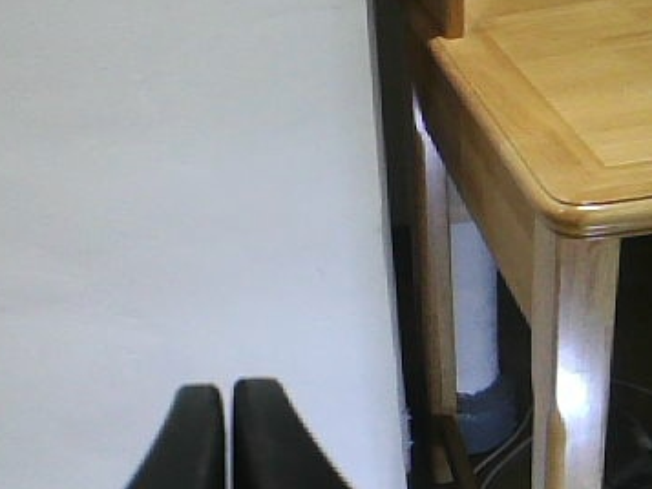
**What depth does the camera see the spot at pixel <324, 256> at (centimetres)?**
About 88.9 cm

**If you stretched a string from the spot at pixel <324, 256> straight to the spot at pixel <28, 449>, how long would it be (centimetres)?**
About 39.9 cm

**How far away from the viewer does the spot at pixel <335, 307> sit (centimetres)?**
About 92.3 cm

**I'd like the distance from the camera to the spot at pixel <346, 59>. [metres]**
About 0.783 m

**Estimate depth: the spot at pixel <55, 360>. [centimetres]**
About 91.5 cm

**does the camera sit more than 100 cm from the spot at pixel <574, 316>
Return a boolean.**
False

